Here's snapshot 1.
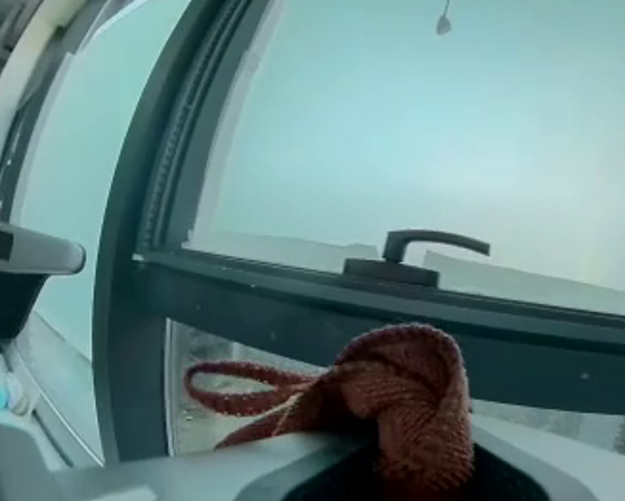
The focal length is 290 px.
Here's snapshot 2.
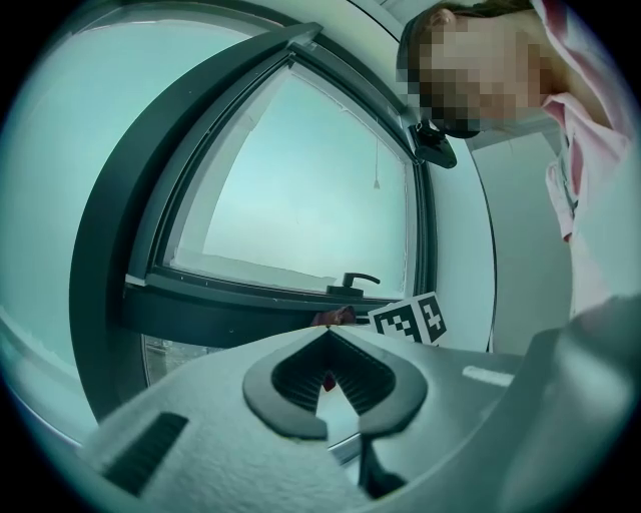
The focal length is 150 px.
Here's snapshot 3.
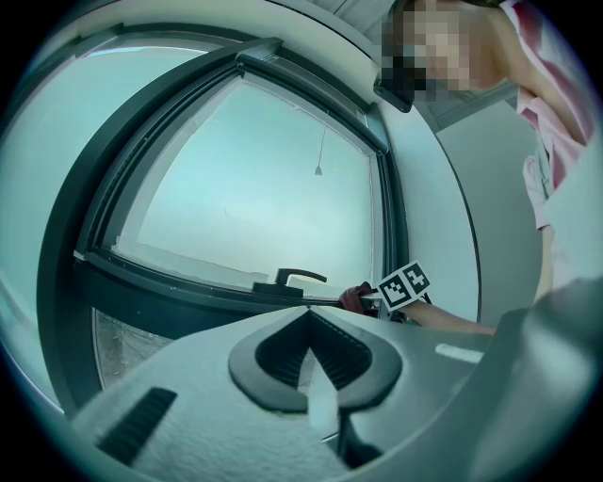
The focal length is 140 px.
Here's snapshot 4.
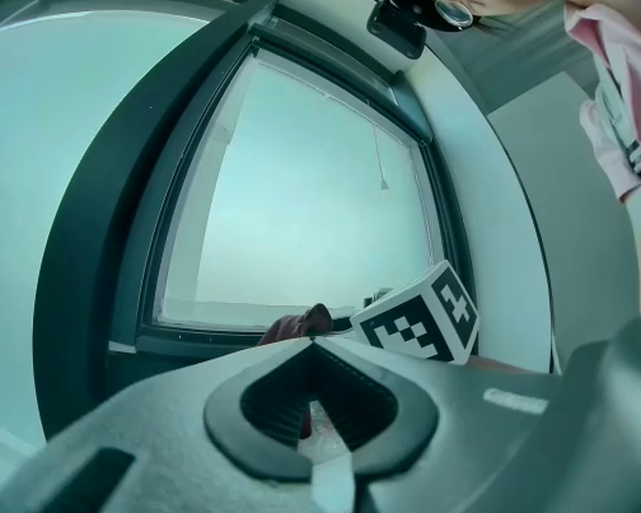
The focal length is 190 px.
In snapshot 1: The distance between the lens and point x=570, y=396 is 18.4 centimeters.
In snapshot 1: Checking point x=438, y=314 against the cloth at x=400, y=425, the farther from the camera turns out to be point x=438, y=314.
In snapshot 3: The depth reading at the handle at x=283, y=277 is 31.2 centimeters.
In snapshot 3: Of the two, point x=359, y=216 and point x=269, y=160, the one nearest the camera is point x=269, y=160.
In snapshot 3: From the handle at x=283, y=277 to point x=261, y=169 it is 29.5 centimeters.
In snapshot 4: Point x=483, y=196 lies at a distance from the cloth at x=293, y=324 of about 81.9 centimeters.
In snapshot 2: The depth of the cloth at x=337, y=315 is 25.9 centimeters.
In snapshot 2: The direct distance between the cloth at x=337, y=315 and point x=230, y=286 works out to 18.4 centimeters.
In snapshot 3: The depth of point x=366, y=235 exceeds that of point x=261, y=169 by 18.3 centimeters.
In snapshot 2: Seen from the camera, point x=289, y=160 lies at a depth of 34.9 centimeters.
